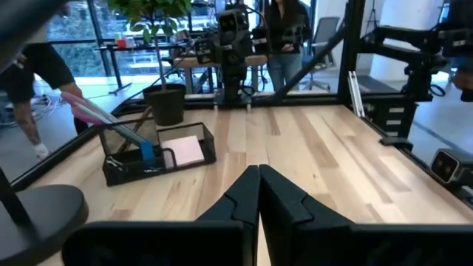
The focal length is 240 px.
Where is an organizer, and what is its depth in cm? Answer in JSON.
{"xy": [126, 167], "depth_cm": 42.6}
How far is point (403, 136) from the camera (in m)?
0.815
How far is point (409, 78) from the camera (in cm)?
79.4
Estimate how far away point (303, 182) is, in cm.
41.4
